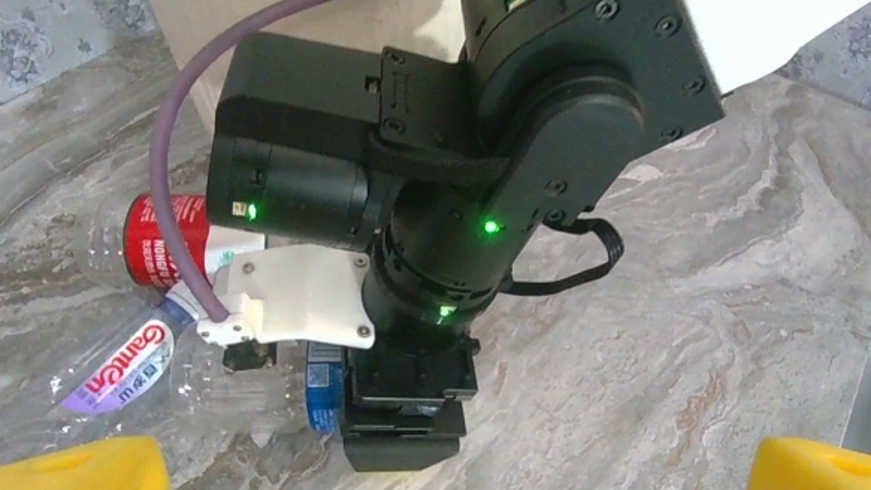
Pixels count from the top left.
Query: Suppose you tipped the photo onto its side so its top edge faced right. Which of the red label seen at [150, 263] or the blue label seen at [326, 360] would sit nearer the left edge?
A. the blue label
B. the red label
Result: A
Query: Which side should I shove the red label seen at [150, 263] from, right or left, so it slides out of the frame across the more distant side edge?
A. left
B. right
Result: A
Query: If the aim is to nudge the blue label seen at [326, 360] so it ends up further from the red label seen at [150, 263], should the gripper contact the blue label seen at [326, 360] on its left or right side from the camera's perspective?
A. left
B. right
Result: A
